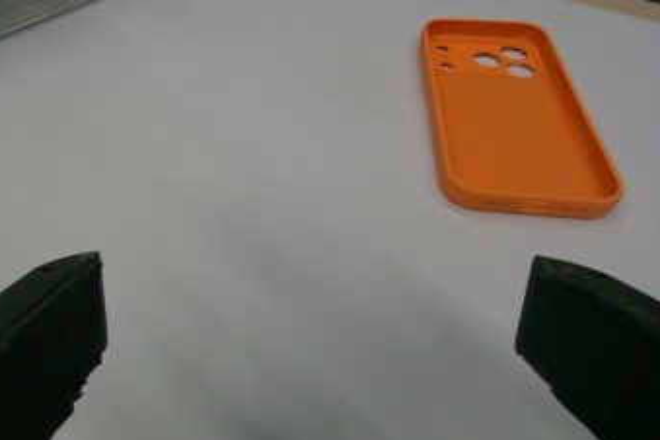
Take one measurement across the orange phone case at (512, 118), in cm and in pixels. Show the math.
Actual size ~ 8.0 cm
Edge pixels: (433, 131), (585, 108)
Apparent size = sqrt((585 - 433)**2 + (131 - 108)**2) = 154 px
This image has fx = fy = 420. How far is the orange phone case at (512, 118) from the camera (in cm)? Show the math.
Depth = focal length * actual size / apparent size = 420 * 8.0 / 154 = 21.8 cm
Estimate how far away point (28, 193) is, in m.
0.202
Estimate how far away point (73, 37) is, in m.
0.296
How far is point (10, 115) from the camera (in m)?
0.242
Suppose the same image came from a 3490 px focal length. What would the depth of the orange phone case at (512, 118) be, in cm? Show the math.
Depth = focal length * actual size / apparent size = 3490 * 8.0 / 154 = 181.3 cm
